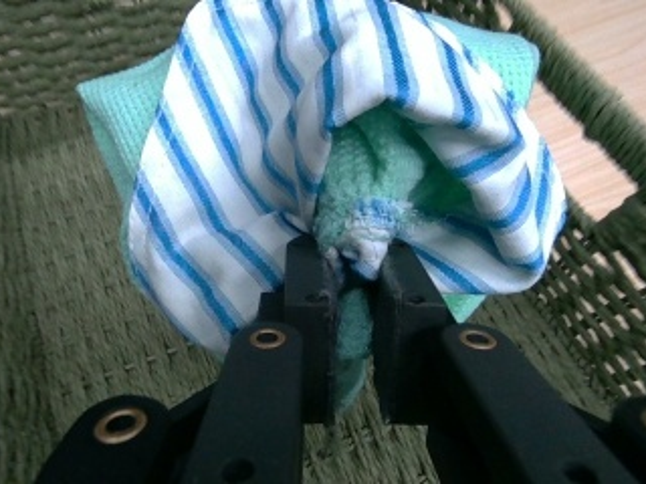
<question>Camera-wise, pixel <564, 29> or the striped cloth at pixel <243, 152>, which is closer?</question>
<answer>the striped cloth at pixel <243, 152></answer>
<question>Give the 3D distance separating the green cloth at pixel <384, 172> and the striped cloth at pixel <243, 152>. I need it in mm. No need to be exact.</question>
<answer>~32 millimetres</answer>
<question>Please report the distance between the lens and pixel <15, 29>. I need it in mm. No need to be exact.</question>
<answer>~243 millimetres</answer>
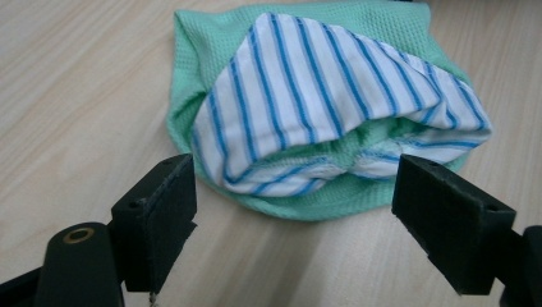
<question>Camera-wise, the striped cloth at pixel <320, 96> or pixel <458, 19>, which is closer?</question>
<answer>the striped cloth at pixel <320, 96></answer>
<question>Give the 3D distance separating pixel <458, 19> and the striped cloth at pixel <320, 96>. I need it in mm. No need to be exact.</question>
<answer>~158 millimetres</answer>
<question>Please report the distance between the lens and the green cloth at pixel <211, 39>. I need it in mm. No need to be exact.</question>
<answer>~151 millimetres</answer>
